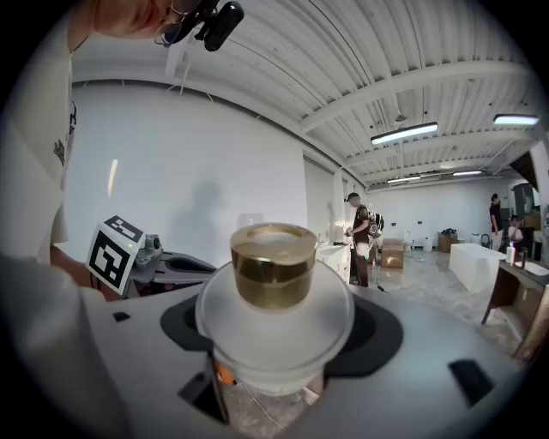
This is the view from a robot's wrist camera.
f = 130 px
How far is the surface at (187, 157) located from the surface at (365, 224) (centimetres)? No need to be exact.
about 262 cm
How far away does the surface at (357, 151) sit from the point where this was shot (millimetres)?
about 2818 mm
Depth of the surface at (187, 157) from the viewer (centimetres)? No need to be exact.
about 107 cm
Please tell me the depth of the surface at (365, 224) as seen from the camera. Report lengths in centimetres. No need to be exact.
about 192 cm
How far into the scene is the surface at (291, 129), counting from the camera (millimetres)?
about 1899 mm
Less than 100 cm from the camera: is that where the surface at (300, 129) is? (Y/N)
N
